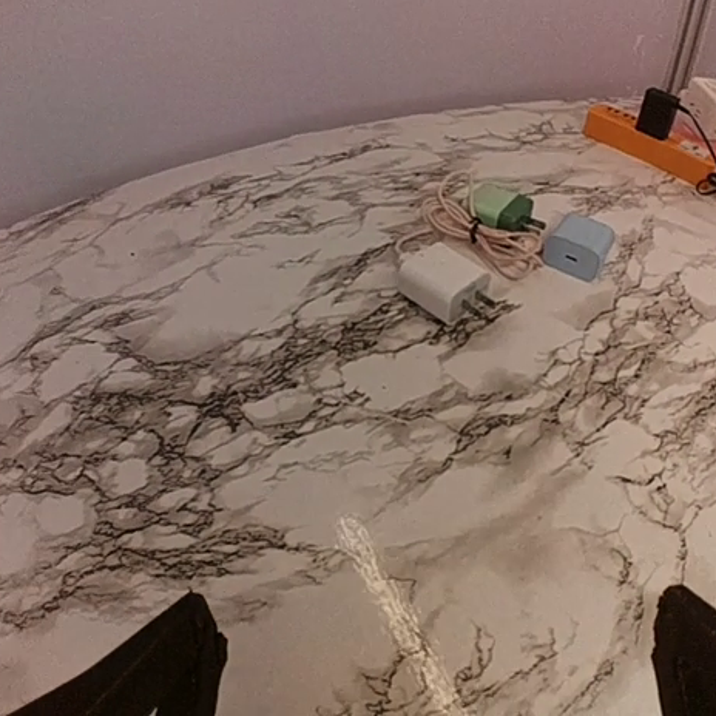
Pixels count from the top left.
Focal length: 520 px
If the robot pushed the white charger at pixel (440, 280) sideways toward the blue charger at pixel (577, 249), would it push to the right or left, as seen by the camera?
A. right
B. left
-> A
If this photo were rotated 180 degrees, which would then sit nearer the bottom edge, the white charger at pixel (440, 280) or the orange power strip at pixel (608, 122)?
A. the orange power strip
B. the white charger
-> A
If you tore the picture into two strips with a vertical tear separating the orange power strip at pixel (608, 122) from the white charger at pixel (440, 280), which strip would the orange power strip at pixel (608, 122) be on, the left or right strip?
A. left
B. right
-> B
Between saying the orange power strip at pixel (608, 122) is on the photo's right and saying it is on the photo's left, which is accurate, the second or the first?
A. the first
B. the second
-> A
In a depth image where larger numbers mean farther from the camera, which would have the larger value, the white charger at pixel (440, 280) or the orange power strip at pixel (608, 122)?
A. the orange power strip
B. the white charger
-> A
